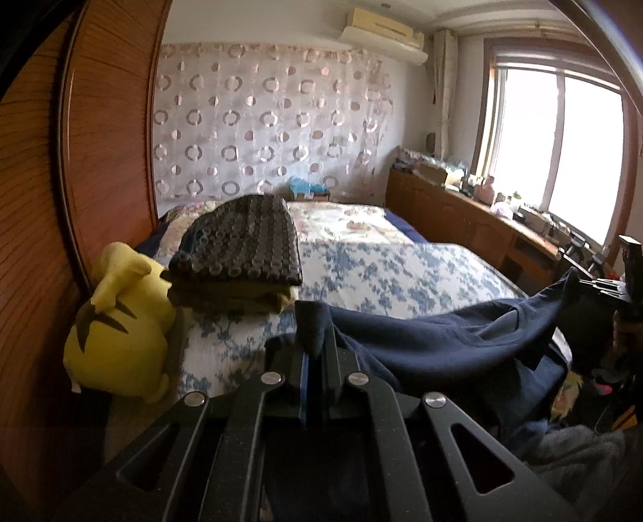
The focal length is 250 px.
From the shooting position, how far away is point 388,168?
2300 mm

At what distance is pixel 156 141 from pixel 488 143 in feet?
9.395

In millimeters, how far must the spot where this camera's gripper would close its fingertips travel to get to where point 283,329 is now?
185

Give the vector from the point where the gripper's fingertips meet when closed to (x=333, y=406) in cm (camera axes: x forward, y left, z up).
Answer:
(-6.5, -0.6, -0.5)

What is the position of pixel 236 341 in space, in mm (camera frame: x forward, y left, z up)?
(278, 95, -85)

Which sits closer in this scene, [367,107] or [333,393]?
[333,393]

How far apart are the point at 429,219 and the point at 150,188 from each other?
1.991 m

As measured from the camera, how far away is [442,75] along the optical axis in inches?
62.02

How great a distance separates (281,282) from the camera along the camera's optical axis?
0.302 meters

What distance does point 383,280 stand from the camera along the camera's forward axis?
433 mm

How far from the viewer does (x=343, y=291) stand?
1.288ft

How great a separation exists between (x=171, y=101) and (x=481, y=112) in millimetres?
2628

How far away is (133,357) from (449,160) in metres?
2.616

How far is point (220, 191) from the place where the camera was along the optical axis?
1.967 metres

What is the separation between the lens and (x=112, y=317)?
1.135 ft

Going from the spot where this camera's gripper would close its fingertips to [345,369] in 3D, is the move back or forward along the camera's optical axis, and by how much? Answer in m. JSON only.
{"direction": "back", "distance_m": 0.050}

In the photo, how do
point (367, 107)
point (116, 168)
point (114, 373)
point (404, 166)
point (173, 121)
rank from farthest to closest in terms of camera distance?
point (404, 166), point (367, 107), point (173, 121), point (116, 168), point (114, 373)

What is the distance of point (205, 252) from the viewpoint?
33.3 cm

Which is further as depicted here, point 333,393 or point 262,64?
point 262,64

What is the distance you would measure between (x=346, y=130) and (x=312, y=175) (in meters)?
0.530

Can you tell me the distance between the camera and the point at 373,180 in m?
2.308

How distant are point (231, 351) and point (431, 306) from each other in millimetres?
314

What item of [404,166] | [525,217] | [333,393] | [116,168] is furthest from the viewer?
[404,166]

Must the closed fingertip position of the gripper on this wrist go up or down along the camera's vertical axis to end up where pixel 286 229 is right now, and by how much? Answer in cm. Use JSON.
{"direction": "up", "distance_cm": 10.2}

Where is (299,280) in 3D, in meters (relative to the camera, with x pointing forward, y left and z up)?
(0.306, 0.019, -0.013)

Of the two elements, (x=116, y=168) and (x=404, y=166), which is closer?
(x=116, y=168)

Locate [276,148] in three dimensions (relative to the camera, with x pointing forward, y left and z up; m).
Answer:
(1.913, 0.332, 1.039)
